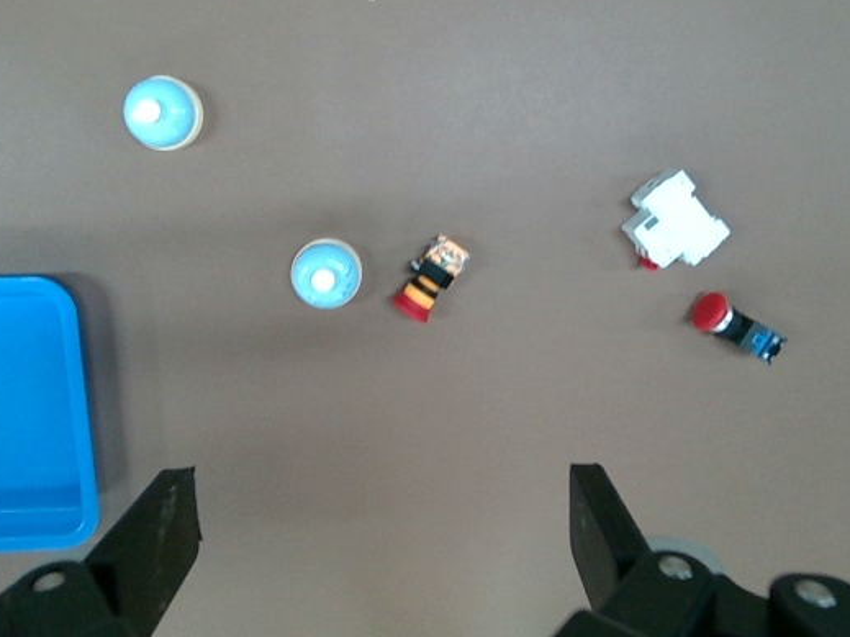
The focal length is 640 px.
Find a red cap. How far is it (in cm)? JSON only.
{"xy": [709, 313], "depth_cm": 57.1}
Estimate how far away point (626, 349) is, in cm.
60.7
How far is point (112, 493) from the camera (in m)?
0.621
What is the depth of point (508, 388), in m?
0.611
